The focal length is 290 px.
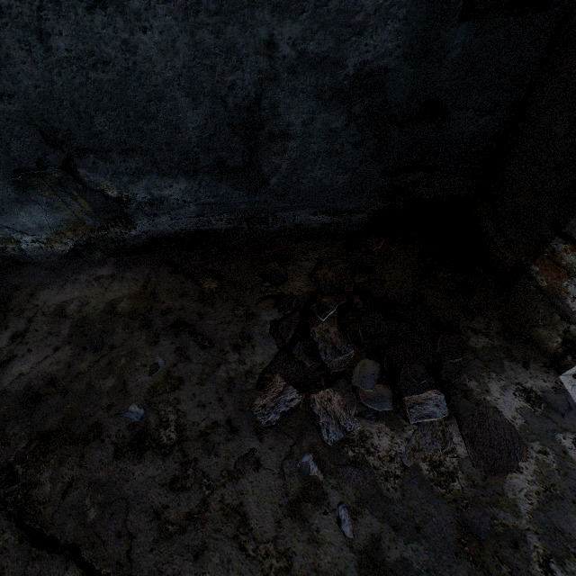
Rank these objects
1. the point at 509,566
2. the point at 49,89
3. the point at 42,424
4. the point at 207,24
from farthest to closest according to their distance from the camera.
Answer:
the point at 42,424 > the point at 49,89 > the point at 207,24 > the point at 509,566

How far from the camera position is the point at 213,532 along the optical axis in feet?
6.05

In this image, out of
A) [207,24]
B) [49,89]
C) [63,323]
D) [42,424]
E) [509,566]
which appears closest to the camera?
[509,566]

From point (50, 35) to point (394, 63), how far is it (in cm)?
240

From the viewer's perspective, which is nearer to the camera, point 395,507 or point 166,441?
point 395,507

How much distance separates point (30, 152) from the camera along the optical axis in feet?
8.32

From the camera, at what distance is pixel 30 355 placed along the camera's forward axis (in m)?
2.77

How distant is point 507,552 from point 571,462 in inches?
29.8

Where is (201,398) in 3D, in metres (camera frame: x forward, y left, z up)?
(2.38, 0.72, -0.91)

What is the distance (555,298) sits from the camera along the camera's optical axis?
2.24m

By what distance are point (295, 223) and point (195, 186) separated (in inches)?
43.8

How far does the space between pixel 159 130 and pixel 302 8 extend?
1397mm

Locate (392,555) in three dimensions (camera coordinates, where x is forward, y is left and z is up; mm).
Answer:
(1711, -623, -1591)

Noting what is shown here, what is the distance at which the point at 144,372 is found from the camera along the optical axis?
2572mm

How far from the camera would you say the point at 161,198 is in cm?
294

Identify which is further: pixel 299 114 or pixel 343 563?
pixel 299 114

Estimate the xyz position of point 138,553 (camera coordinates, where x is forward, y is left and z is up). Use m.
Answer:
(1.81, 0.94, -1.67)

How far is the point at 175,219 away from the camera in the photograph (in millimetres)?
3145

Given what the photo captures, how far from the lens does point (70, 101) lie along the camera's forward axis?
7.36ft

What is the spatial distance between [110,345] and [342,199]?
2.74 meters

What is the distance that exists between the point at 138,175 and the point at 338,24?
2.06m

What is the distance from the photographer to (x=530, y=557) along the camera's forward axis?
166 cm

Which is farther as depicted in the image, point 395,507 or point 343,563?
point 395,507
